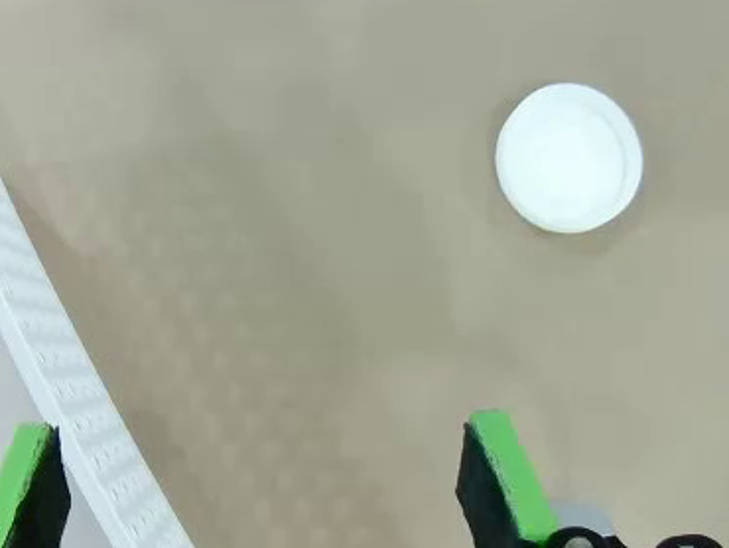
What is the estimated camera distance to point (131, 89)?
0.824 ft

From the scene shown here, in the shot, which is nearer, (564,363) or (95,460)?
(95,460)

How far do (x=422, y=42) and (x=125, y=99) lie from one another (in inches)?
4.49

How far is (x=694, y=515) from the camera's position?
0.814 ft

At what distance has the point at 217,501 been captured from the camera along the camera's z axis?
242mm

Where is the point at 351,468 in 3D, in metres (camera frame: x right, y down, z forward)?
(-0.003, 0.068, 0.245)

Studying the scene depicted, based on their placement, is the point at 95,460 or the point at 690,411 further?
the point at 690,411

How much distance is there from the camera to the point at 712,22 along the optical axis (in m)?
0.263

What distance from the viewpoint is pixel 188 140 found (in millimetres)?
251

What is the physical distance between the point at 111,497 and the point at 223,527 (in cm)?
7.1

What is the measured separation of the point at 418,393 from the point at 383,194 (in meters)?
0.071

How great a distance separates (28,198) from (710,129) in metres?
0.268

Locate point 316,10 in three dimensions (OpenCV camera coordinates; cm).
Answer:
(-1.7, -9.9, 25.6)

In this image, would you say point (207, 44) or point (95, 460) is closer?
point (95, 460)

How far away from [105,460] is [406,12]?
19.0 centimetres

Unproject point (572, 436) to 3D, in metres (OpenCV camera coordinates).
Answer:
(0.077, 0.059, 0.249)

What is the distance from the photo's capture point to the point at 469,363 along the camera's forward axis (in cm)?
24.9

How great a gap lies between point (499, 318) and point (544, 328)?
0.017m

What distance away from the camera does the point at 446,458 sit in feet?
0.808

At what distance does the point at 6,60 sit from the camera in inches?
9.85

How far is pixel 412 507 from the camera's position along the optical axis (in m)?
0.245
